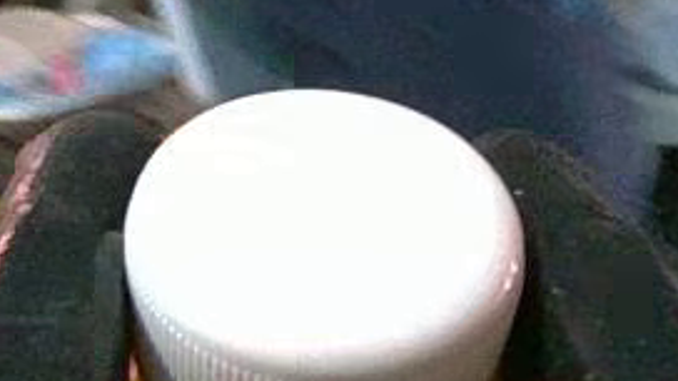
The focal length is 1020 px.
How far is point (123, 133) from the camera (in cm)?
8.7
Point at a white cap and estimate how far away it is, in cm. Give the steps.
Pixel: (327, 247)
Edges: (135, 303), (514, 303)
Apparent size = 514 - 135 = 379 px
Real size: about 2.5 cm
Distance from the camera = focal length * real size / apparent size = 1020 * 2.5 / 379 = 6.7 cm
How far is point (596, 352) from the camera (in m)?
0.063
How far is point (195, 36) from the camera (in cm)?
96.7
